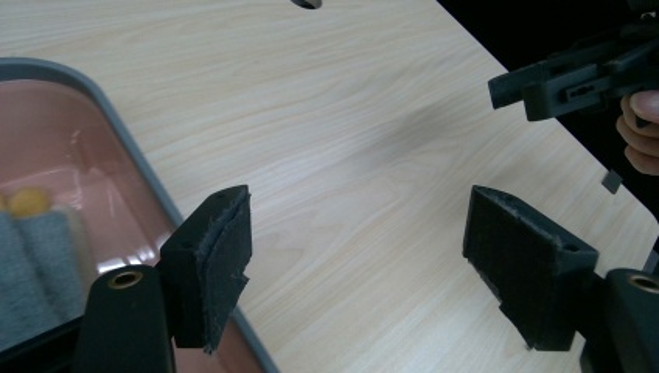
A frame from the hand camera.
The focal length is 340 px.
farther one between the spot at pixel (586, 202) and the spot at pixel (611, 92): The spot at pixel (586, 202).
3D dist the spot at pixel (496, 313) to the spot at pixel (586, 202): 23.5 centimeters.
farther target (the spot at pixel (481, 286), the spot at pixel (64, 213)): The spot at pixel (481, 286).
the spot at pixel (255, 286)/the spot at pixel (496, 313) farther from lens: The spot at pixel (496, 313).
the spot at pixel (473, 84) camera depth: 46.8 centimeters.
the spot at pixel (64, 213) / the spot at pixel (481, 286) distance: 32.0 centimeters.
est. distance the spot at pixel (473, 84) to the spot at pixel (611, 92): 28.7 centimeters.
